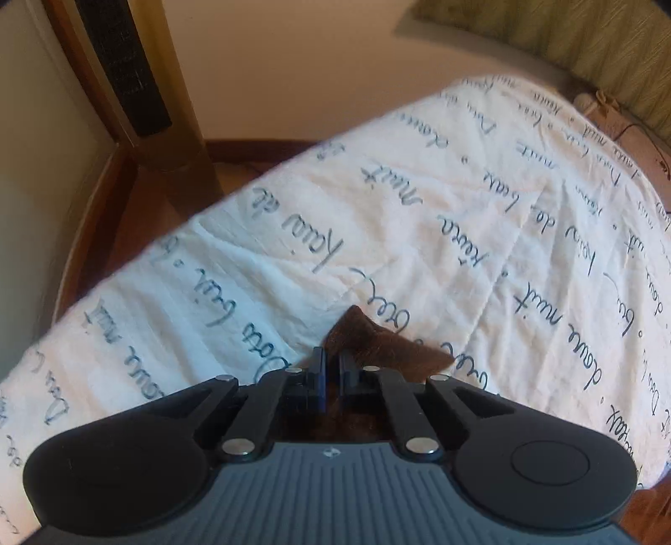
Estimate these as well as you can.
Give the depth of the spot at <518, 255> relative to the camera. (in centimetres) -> 16.4cm
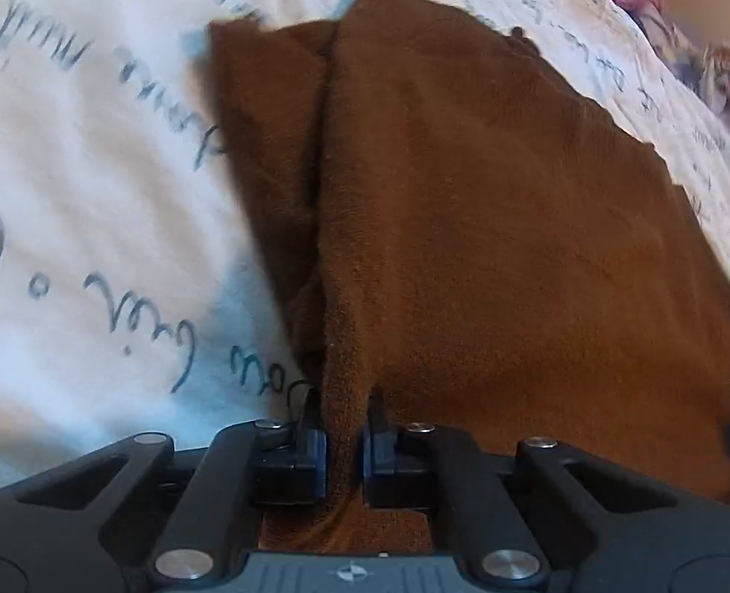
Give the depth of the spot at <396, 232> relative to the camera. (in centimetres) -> 18.3cm
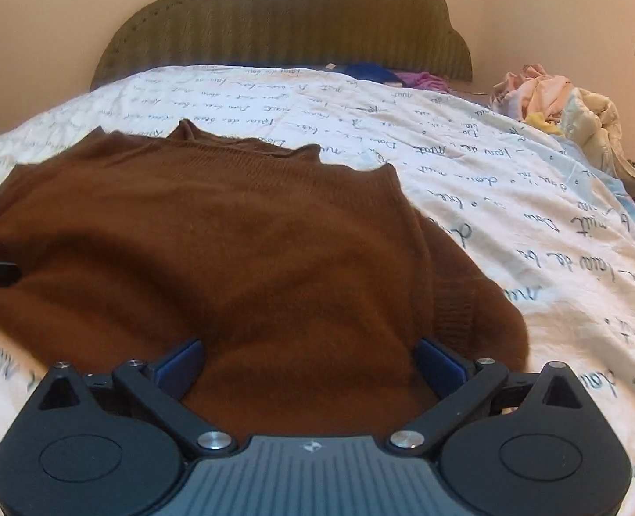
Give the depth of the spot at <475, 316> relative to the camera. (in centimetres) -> 15.3cm
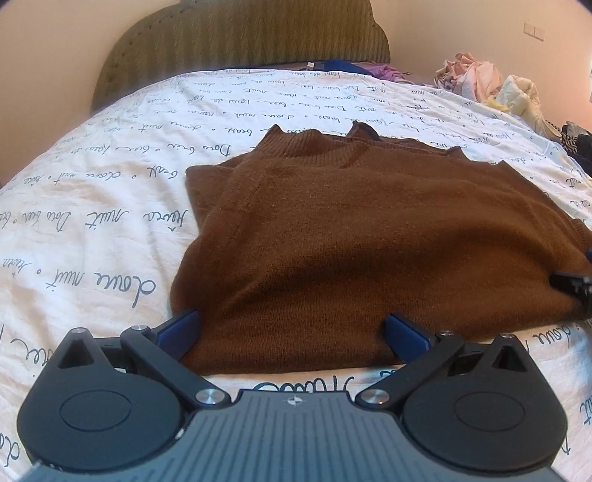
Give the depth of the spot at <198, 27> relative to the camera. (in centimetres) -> 81.0cm
